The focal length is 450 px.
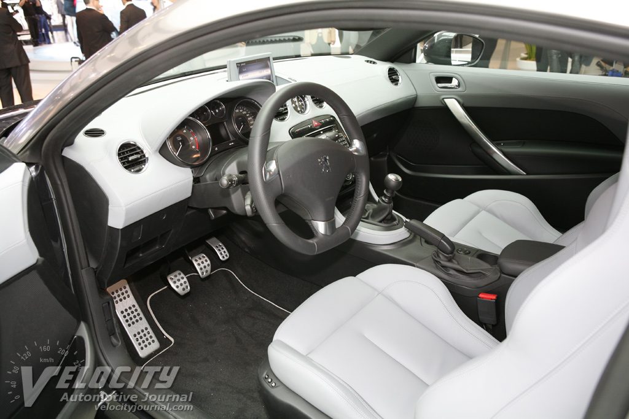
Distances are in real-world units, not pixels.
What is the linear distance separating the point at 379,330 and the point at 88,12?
569 cm

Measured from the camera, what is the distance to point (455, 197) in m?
2.76

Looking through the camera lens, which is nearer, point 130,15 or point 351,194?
point 351,194

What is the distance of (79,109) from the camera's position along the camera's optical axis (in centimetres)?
108

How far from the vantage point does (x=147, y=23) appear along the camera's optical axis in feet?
3.03

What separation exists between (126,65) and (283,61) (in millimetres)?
1749

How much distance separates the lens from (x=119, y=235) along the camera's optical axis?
5.03ft

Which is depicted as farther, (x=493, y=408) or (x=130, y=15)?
(x=130, y=15)

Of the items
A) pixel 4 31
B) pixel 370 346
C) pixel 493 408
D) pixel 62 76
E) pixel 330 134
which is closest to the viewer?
pixel 493 408

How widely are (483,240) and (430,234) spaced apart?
14.5 inches

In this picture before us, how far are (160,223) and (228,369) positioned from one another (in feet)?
2.25

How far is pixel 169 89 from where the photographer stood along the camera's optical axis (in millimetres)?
1908

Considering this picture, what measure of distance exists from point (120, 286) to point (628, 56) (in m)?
2.04

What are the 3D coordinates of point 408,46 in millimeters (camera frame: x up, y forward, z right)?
(1004, 2807, 578)

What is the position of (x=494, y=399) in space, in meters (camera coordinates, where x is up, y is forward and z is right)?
(-0.32, 0.76, 0.30)

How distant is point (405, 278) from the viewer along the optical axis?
1.44m

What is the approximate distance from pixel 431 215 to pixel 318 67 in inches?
44.0

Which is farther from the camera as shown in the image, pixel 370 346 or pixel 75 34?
pixel 75 34

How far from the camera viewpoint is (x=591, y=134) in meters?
2.33

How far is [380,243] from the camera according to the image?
1894 mm

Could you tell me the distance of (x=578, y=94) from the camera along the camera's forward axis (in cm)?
229

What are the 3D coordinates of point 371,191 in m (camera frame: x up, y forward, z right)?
(0.10, 2.36, 0.30)

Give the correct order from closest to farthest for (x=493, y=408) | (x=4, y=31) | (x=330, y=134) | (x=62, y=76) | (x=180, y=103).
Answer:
1. (x=493, y=408)
2. (x=180, y=103)
3. (x=330, y=134)
4. (x=4, y=31)
5. (x=62, y=76)
